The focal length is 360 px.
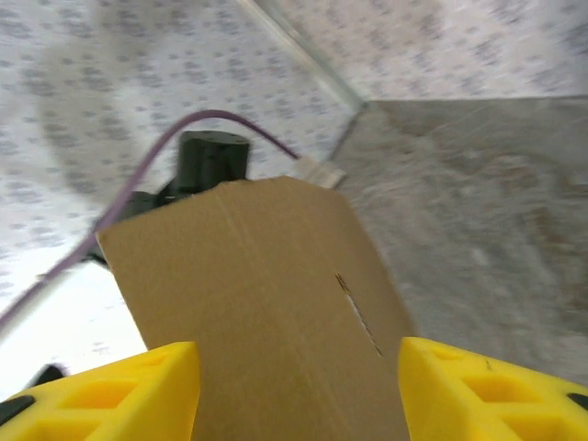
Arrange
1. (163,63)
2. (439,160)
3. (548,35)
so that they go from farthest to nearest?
1. (163,63)
2. (439,160)
3. (548,35)

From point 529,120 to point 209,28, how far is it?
0.576m

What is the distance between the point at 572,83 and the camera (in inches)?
18.40

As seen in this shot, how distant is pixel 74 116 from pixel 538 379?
72.8cm

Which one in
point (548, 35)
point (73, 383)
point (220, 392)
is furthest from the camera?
point (548, 35)

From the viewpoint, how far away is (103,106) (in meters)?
0.633

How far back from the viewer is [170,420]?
0.244 feet

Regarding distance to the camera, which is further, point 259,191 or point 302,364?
point 259,191

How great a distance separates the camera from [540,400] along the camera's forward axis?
61mm

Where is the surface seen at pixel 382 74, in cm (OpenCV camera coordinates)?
(17.4, -29.2, 71.3)

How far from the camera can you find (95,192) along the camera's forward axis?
2.171ft

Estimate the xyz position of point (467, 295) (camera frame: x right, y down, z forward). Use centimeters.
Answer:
(22.6, 9.8, 46.9)

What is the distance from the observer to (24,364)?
1.119ft

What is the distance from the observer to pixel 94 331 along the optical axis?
714 millimetres

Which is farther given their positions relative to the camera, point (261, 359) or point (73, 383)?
point (261, 359)

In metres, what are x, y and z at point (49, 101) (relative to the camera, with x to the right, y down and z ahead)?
(-0.412, -0.200, 0.594)

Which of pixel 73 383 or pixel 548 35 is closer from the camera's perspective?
pixel 73 383

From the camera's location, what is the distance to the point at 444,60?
1.858 feet

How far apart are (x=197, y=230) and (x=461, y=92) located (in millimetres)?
640

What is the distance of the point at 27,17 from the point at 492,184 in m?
0.752

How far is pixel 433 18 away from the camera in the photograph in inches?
19.73

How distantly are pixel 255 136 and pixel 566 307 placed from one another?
0.616m

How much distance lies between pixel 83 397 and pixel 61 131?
68.0 centimetres
